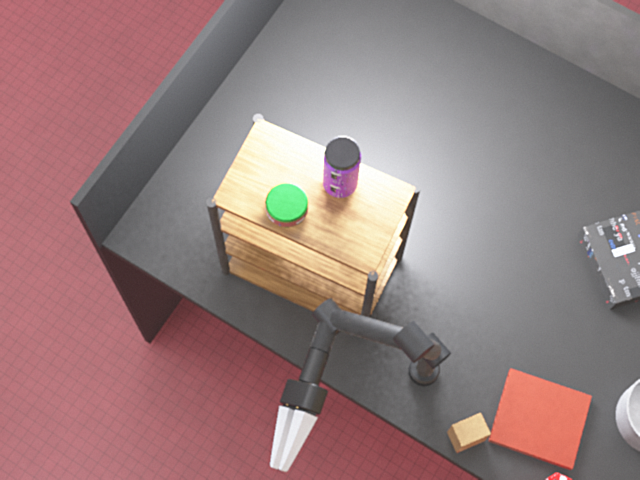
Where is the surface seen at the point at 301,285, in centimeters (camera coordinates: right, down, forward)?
(-4.1, 10.0, 231.9)

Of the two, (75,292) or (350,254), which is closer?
(350,254)

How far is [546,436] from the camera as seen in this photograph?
2340mm

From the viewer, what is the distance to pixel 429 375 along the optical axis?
2.364m

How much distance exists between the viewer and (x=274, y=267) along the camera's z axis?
7.653 ft

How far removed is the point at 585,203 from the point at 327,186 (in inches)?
31.63

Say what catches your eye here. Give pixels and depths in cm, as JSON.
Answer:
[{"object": "jar", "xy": [341, 166], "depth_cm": 196.6}, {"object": "box", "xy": [540, 419], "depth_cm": 235.3}]

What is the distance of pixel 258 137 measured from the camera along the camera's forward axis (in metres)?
2.142

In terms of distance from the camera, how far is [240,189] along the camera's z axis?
210.1 centimetres

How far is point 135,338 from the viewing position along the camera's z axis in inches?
131.61

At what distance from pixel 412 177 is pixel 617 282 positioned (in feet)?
1.793

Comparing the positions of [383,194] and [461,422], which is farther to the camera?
[461,422]

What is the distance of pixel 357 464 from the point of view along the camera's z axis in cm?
321.3

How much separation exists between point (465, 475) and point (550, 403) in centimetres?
91.4

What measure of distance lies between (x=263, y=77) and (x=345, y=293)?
67.2cm

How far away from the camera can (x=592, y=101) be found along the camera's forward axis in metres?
2.662

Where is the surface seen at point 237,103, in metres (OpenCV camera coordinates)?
(-0.208, -0.344, 2.645)

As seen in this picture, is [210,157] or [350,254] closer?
[350,254]
